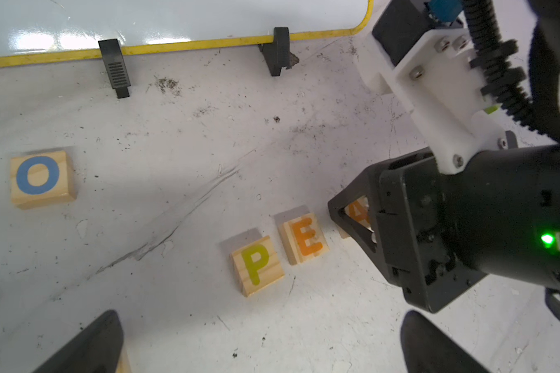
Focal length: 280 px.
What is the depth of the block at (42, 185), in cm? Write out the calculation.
Actual size ≈ 3.1 cm
Opposite edges: (37, 154), (45, 204)
Size in pixels = sqrt((45 - 37)^2 + (204 - 154)^2) = 51 px
Depth = focal length * actual size / size in pixels = 280 * 3.1 / 51 = 17.0 cm
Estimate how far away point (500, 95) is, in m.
0.125
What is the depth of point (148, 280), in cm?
18.5
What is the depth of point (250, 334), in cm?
19.0
